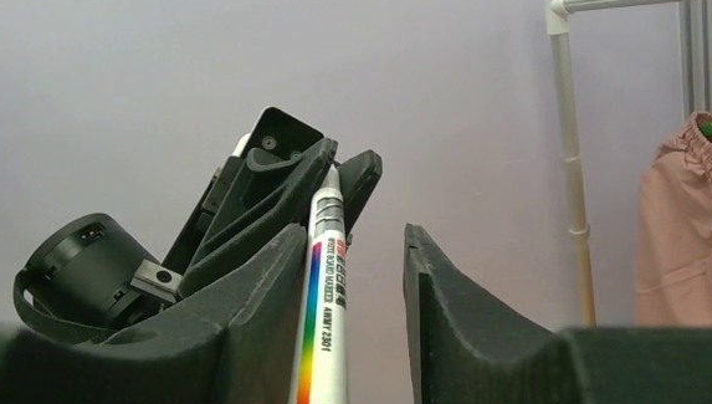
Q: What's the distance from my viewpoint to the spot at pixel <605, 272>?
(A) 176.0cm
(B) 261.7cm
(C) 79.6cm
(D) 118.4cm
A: C
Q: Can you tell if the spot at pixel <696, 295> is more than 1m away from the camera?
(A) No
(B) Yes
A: A
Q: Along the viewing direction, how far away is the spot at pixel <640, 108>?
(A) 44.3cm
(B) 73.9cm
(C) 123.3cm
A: B
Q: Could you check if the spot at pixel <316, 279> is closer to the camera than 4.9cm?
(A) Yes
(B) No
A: B
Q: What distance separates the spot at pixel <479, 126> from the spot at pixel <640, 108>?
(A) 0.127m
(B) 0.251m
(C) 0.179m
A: B
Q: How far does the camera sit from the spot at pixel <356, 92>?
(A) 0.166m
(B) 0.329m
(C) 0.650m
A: C
